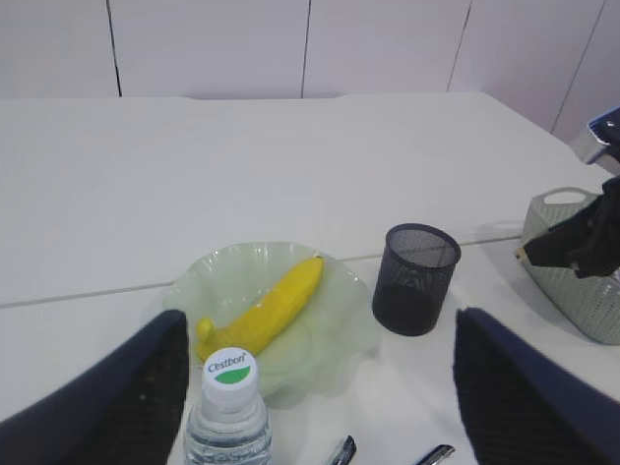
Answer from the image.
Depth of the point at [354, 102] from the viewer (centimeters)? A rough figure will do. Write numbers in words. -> one hundred thirteen centimetres
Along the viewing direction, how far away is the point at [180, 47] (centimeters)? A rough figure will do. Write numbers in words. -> one hundred centimetres
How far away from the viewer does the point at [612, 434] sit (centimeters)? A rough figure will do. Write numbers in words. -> seven centimetres
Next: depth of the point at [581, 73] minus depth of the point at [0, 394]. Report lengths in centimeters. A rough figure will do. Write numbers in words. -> eighty-eight centimetres
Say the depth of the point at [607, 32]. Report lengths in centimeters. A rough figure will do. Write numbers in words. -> one hundred twenty-eight centimetres
